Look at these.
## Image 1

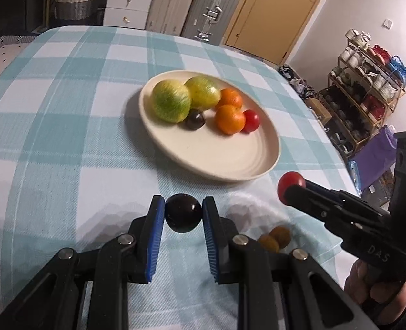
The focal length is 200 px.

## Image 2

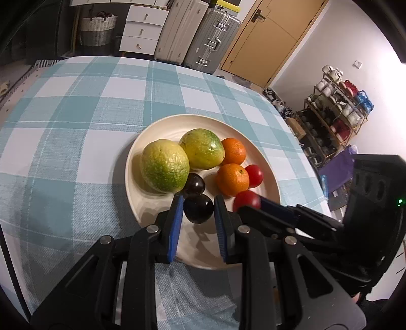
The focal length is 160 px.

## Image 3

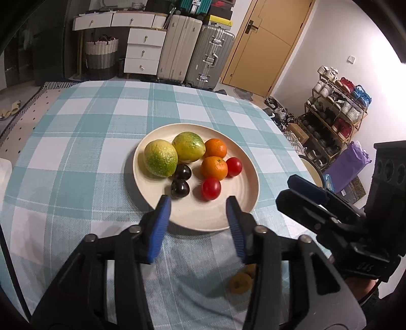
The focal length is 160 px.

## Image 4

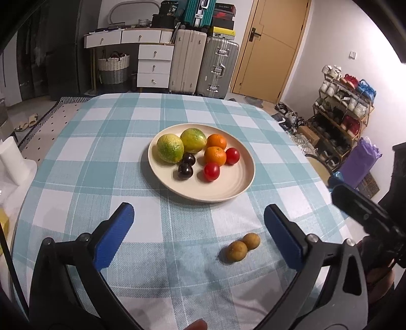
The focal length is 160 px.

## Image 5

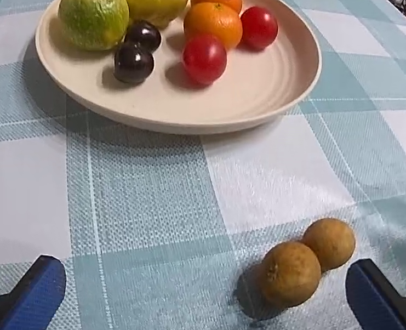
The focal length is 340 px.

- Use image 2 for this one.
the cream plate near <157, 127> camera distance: 18 cm
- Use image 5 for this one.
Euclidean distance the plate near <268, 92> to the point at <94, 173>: 12 cm
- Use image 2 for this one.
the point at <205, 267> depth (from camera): 11 cm
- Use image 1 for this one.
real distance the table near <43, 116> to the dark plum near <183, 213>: 20 cm
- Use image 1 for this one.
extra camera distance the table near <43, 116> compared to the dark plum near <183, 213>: 6 cm
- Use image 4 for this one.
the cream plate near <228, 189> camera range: 26 cm
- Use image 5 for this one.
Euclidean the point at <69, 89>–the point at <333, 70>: 20 cm
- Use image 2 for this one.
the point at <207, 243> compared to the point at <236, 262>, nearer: The point at <236, 262>
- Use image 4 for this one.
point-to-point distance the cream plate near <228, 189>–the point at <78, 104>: 171 cm
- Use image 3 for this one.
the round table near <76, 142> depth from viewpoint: 21 cm
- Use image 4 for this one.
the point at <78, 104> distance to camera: 119 cm
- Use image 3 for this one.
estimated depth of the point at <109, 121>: 27 cm
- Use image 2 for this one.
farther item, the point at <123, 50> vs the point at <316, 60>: The point at <316, 60>
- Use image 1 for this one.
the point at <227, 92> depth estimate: 28 cm
